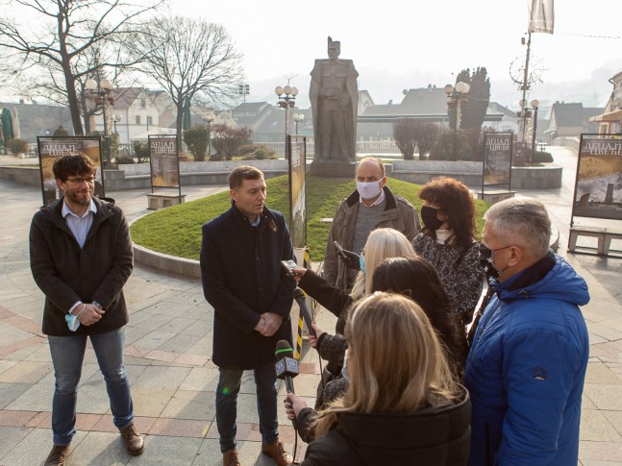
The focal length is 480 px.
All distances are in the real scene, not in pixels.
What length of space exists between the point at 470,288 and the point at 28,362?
169 inches

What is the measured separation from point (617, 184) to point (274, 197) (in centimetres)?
689

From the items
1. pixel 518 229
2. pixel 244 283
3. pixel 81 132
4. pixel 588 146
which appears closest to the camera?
pixel 518 229

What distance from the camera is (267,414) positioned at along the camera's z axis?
319 centimetres

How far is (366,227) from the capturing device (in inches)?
155

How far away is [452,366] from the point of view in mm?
1912

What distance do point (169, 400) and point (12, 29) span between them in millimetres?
25347

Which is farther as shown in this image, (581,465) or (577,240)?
(577,240)

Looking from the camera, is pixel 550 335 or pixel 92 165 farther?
pixel 92 165

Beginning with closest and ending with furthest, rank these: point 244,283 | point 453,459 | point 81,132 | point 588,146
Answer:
point 453,459 → point 244,283 → point 588,146 → point 81,132

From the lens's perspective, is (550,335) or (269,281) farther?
(269,281)

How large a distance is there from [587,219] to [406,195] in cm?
507

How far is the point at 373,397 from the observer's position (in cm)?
143

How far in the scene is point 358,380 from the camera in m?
1.47

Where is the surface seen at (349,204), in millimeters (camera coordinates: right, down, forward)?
(322, -241, 3984)

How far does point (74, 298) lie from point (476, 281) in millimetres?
2466

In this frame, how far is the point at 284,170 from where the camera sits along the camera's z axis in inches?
927

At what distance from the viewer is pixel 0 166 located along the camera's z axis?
2342 centimetres

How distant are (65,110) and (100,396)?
79.5 meters

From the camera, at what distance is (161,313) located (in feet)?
19.9

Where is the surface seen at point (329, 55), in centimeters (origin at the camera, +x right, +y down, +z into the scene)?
(47, -455, 1221)

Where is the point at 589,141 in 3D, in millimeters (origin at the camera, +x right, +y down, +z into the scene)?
(5211, -1708, 8877)

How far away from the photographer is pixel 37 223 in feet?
9.87
